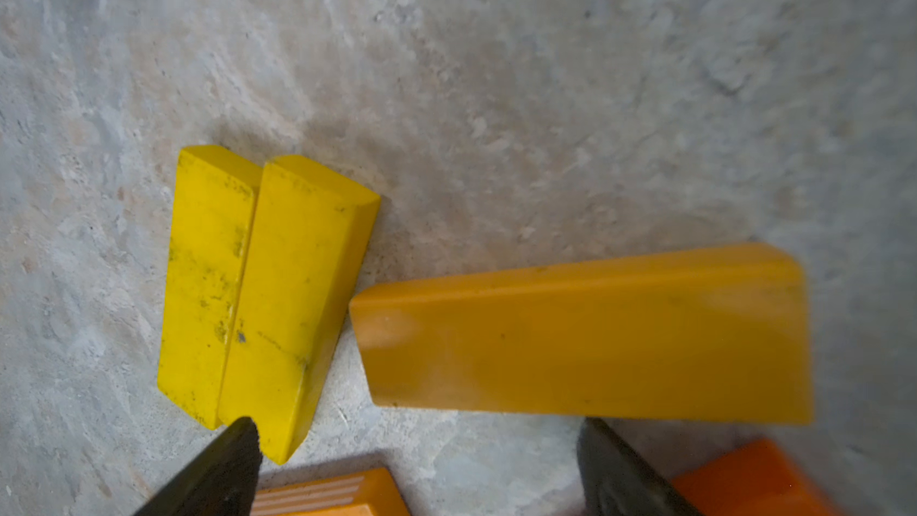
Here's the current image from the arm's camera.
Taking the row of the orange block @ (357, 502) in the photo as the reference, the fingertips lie above it.
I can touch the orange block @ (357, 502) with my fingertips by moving 1.8 centimetres left, 3.7 centimetres down and 0.4 centimetres forward.
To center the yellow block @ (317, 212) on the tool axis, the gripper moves 2.5 centimetres left and 4.8 centimetres up.
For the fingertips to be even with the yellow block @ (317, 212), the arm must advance 2.3 centimetres.
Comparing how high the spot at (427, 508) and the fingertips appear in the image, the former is lower.
